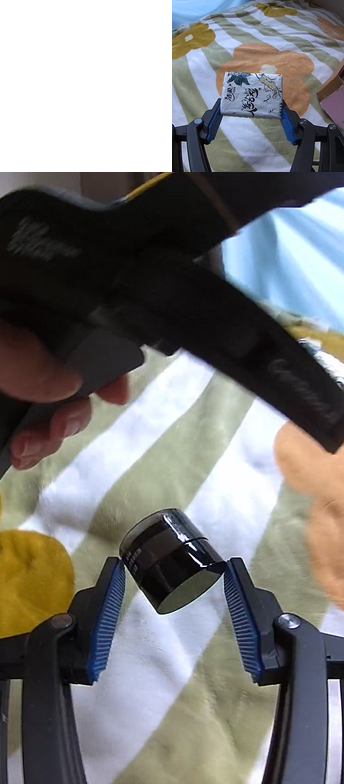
[request] Tell me the distance from the viewpoint to the flowered blanket at column 185, row 78. I need it in cm. Leave out the unit.
[reply] 26.4
[request] What depth would a depth sensor at the camera report for the point at column 233, row 6? I need it in cm. Leave out the unit.
[reply] 77.7
[request] Tell me how much more distant the point at column 275, row 43 is than the white tissue pack at column 252, row 93. I need it in cm. Leave out the unit.
[reply] 25.7
[request] Where along the depth axis is the point at column 180, row 80, counting from the camera? I need it in cm. Leave out the unit.
[reply] 25.6
[request] Figure out whether the point at column 231, row 135 or the point at column 206, row 113 is nearer the camera.
[reply] point at column 206, row 113
[request] Seen from the camera, which is farther off, the point at column 212, row 150 or the point at column 281, row 83?
[reply] point at column 212, row 150
[request] I'd like to know the distance between the white tissue pack at column 252, row 93 and the flowered blanket at column 185, row 78. I need it in cm. Leave out the unit.
[reply] 26.6
